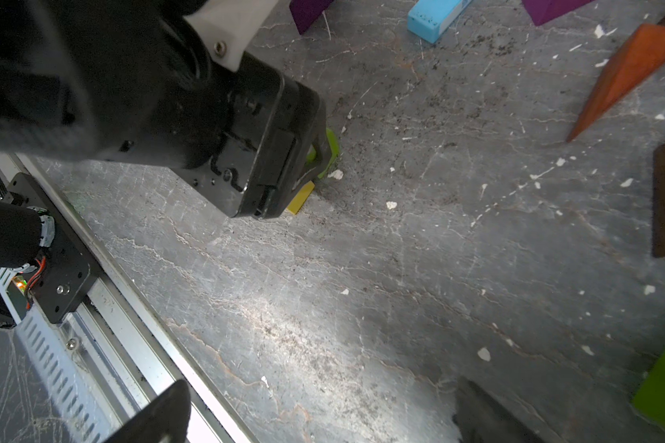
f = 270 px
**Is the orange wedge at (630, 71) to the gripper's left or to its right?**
Right.

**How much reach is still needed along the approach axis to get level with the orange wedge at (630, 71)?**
4.6 in.

